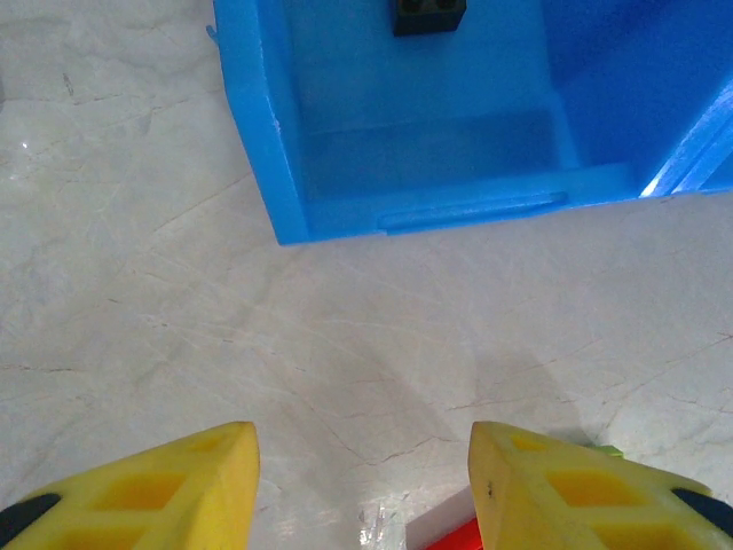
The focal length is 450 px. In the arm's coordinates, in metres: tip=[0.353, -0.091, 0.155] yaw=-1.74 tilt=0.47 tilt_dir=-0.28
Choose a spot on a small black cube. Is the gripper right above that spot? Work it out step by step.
Small black cube: pixel (416, 16)
Going straight down, the gripper lands at: (347, 350)
Gap right in the image ≈ 0.034 m
Gap up in the image ≈ 0.159 m
Image right, in the arm's axes = (cos(yaw), sin(yaw)) = (cos(-1.74), sin(-1.74)) = (-0.168, -0.986)
Image up, in the arm's axes = (-sin(yaw), cos(yaw)) = (0.986, -0.168)
Move = gap right · image right + gap up · image up = 0.034 · (-0.168, -0.986) + 0.159 · (0.986, -0.168) = (0.151, -0.060) m
Target = tip + move = (0.353, -0.091) + (0.151, -0.060) = (0.504, -0.151) m
Length of the move = √(0.151² + (-0.060)²) = 0.162 m
Lined up (within 0.02 m)? 0.162 ≥ 0.02, so no
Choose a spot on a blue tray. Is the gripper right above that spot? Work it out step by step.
Blue tray: pixel (551, 105)
Going straight down, the gripper lands at: (347, 350)
Gap right in the image ≈ 0.103 m
Gap up in the image ≈ 0.122 m
Image right, in the arm's axes = (cos(yaw), sin(yaw)) = (cos(-1.74), sin(-1.74)) = (-0.168, -0.986)
Image up, in the arm's axes = (-sin(yaw), cos(yaw)) = (0.986, -0.168)
Move = gap right · image right + gap up · image up = 0.103 · (-0.168, -0.986) + 0.122 · (0.986, -0.168) = (0.103, -0.122) m
Target = tip + move = (0.353, -0.091) + (0.103, -0.122) = (0.456, -0.213) m
Length of the move = √(0.103² + (-0.122)²) = 0.160 m
Lined up (within 0.02 m)? 0.160 ≥ 0.02, so no
